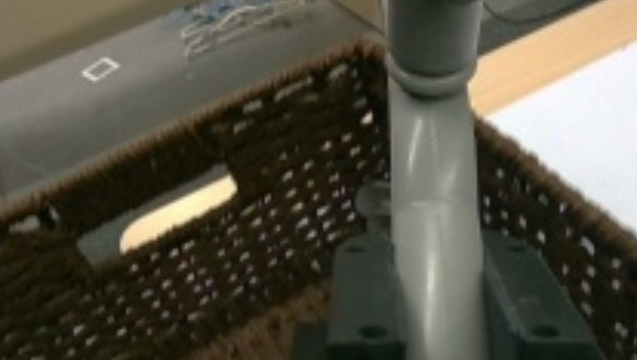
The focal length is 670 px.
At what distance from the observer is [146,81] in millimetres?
2136

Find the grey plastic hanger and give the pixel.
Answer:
(441, 253)

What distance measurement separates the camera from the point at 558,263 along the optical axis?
0.25m

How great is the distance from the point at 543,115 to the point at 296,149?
0.21m

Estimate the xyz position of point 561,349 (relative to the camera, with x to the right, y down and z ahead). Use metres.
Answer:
(0.029, 0.020, 0.075)

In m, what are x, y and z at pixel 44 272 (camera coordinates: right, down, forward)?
(-0.125, 0.043, 0.317)

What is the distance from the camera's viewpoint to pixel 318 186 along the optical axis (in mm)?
364

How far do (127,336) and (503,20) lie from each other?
1.69 meters

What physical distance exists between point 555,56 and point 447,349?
50.7 cm

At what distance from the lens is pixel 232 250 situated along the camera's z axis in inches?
14.07

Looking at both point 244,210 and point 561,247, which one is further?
point 244,210

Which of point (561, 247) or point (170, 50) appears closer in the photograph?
point (561, 247)

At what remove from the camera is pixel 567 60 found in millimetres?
540

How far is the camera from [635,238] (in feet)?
0.66

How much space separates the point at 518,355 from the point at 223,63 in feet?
6.84

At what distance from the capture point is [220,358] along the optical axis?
0.35 meters

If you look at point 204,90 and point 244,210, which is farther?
point 204,90

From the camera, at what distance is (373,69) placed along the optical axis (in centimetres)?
33.2
